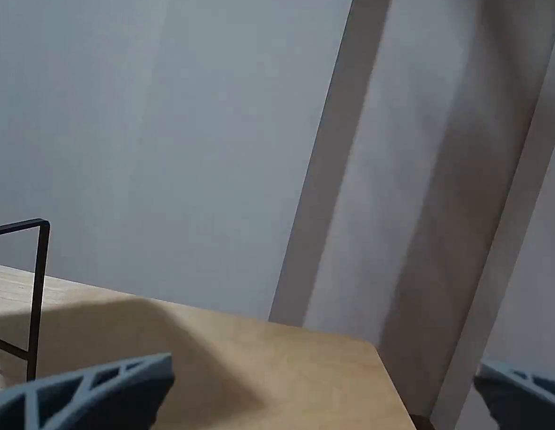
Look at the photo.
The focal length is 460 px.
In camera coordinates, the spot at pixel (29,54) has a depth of 4.7 ft.
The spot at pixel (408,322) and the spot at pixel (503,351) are 1.2 ft apart.
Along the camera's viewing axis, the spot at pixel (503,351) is 5.1 ft out.
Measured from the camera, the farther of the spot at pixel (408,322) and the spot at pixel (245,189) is the spot at pixel (408,322).
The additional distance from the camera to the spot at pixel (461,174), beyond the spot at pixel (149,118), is 1.0 ft.
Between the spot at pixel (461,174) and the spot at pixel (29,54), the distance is 4.9 ft.
